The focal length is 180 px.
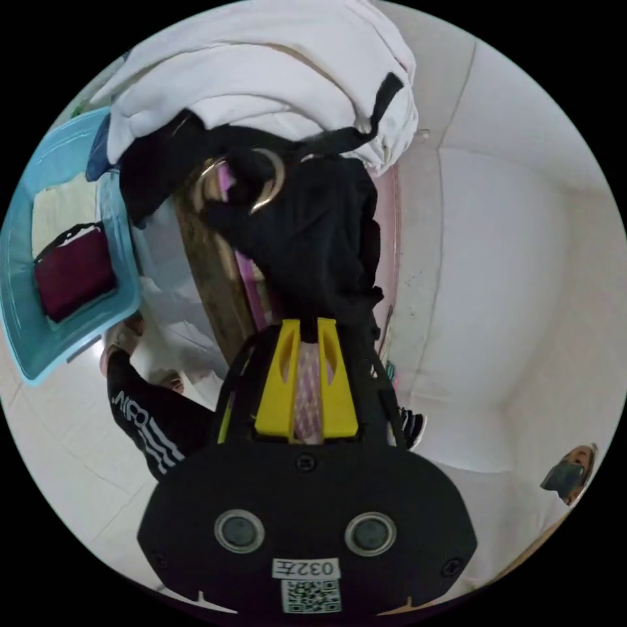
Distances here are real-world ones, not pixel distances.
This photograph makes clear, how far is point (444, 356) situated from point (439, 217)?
5.992 ft

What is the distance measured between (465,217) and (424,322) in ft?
4.585

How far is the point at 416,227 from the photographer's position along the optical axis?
1.674m

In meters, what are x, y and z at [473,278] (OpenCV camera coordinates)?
(1.725, -0.442, 1.520)

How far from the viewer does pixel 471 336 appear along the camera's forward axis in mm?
1810

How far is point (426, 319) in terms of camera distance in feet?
7.029

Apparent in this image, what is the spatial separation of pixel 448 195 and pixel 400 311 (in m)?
1.555

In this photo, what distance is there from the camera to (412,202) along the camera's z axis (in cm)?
154.4

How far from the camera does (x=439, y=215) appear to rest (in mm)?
1442

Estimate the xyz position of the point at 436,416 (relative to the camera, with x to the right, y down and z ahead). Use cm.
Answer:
(207.2, 163.8, 244.6)

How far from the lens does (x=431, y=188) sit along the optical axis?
133.4cm

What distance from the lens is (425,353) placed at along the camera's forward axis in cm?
239.4

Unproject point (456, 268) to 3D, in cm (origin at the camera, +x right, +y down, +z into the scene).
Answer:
(154.8, -55.6, 159.6)

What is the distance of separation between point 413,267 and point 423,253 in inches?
8.24

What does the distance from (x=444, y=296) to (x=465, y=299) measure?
0.260 meters

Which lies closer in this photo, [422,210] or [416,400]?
[422,210]

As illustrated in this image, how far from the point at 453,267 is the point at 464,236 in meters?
0.360

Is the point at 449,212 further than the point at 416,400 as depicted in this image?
No

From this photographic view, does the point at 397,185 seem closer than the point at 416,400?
Yes

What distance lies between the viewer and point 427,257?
1.770 m

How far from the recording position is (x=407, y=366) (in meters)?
2.691
